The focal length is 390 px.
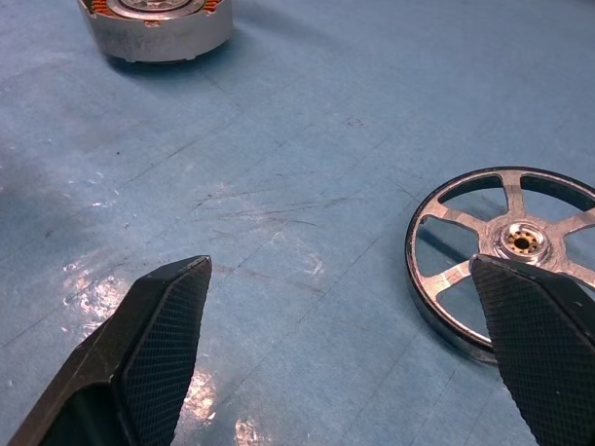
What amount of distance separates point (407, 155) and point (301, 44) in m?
0.128

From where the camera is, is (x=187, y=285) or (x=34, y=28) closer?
(x=187, y=285)

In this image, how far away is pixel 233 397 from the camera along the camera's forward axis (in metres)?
0.131

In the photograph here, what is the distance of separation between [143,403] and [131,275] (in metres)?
0.101

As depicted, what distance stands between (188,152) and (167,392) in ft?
0.489

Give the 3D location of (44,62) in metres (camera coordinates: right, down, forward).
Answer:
(-0.161, -0.102, 0.243)

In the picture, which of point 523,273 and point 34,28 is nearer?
point 523,273

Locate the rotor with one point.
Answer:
(516, 253)

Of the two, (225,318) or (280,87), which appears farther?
(280,87)

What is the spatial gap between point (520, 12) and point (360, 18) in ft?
0.499

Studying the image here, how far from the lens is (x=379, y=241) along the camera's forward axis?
0.578ft

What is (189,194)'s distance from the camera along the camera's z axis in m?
0.185

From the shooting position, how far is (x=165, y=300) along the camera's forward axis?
0.074 meters

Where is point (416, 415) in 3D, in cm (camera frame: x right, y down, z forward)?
(4.1, 6.6, 13.2)

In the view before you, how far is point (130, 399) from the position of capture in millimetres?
62

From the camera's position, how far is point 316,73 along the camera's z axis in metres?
0.257

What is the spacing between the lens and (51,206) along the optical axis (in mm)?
175

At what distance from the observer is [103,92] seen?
0.229 meters
